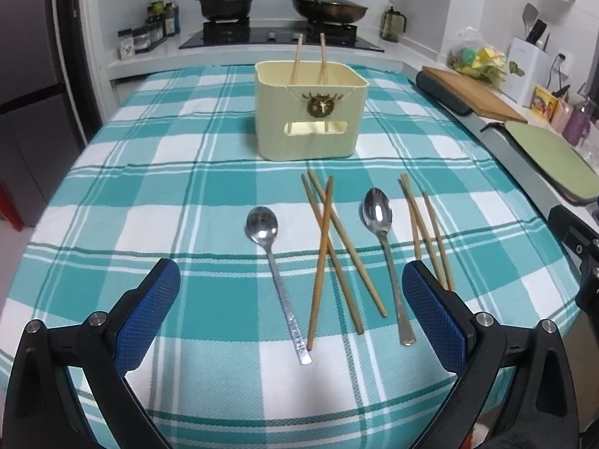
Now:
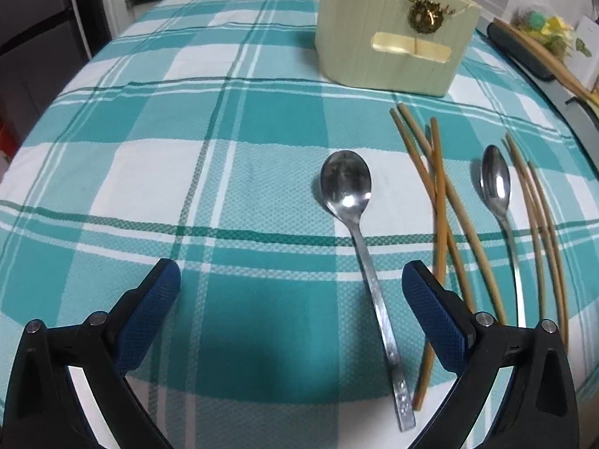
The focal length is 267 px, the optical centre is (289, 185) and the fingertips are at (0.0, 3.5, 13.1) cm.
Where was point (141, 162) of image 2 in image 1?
[145, 220]
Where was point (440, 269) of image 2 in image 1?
[320, 269]
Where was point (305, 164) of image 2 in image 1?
[241, 216]
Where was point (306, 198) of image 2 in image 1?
[241, 235]
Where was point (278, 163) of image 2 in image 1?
[226, 217]
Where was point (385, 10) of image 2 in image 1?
[290, 108]
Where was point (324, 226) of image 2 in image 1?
[251, 249]
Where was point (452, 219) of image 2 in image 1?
[336, 240]
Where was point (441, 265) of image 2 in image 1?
[320, 267]
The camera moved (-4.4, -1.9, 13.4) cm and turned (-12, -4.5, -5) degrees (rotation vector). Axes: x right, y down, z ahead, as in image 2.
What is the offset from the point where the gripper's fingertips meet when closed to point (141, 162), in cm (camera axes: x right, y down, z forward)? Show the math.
In image 1: (145, 220)
Lens distortion: too large to triangulate
Estimated depth ≈ 18.5 cm
Right of the camera ≈ -11.5 cm
Down from the camera ≈ -1.8 cm
From the fingertips = (right, down, depth) - fingertips = (-11.5, -1.8, 18.5) - (0.0, 3.5, 13.1) = (-11.5, -5.3, 5.4) cm
Between the fingers? no
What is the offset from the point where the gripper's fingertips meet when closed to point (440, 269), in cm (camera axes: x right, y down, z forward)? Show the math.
In image 1: (320, 269)
Lens distortion: too large to triangulate
Estimated depth ≈ 13.9 cm
Right of the camera ≈ 9.3 cm
Down from the camera ≈ 5.1 cm
From the fingertips = (right, down, depth) - fingertips = (9.3, 5.1, 13.9) - (0.0, 3.5, 13.1) = (9.3, 1.6, 0.8) cm
Between the fingers? no
